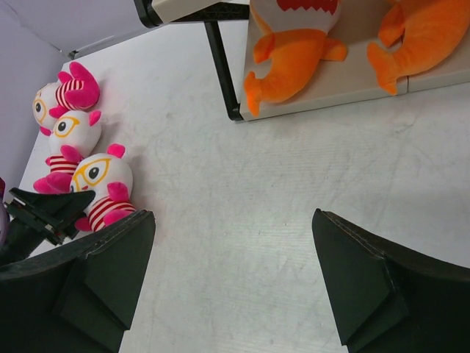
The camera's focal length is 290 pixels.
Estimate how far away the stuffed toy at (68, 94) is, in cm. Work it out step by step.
True size ≈ 17.0 cm
Edge pixels: (37, 120), (92, 76)
Size in the image = sqrt((92 - 37)^2 + (120 - 76)^2) = 70 px
Distance = focal length * true size / size in the image = 290 * 17.0 / 70 = 70.4 cm
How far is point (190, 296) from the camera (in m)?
0.412
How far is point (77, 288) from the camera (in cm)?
7.6
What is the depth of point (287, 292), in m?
0.353
